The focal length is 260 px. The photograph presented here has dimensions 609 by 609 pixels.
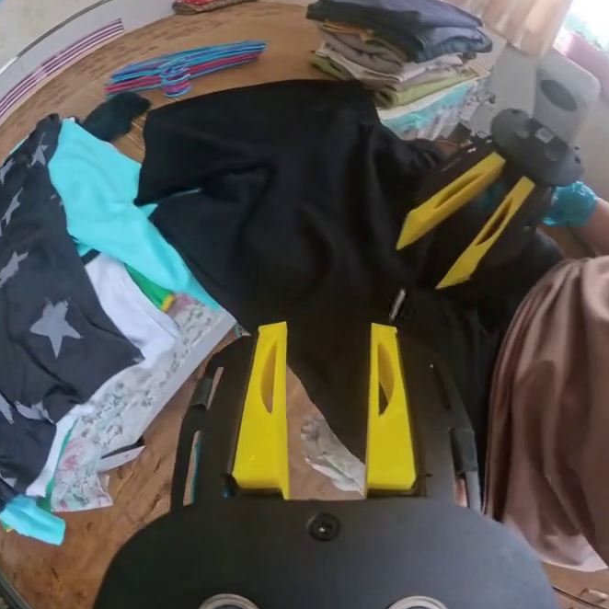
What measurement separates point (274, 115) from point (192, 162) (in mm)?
209

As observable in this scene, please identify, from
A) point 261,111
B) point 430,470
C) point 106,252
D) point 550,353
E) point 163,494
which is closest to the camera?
point 430,470

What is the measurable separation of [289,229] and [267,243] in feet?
0.124

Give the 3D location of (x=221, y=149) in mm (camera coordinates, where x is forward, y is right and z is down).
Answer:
(419, -156, -281)

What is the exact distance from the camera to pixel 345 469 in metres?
0.348

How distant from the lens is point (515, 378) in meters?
0.223

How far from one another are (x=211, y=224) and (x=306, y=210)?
5.43 inches

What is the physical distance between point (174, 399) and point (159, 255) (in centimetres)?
73.8

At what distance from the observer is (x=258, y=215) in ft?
1.212

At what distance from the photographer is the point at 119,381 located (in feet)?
1.282

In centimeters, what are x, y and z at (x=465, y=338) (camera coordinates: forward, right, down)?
(28.0, 19.8, 4.1)

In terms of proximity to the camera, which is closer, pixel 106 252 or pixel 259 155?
pixel 106 252

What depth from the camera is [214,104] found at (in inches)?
19.14

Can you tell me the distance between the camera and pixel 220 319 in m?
0.676

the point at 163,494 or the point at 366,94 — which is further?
the point at 163,494

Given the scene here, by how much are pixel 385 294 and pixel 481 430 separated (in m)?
0.204

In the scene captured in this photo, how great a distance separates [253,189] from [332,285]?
0.205m

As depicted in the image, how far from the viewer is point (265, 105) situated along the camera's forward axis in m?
0.490

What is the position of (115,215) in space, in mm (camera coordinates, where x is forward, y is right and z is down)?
(310, -273, -129)

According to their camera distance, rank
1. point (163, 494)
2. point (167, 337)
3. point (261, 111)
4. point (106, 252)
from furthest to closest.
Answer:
point (163, 494) > point (261, 111) > point (167, 337) > point (106, 252)

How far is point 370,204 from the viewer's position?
38.0 cm

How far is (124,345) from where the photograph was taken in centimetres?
30.3

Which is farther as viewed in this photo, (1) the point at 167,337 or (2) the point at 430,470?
(1) the point at 167,337
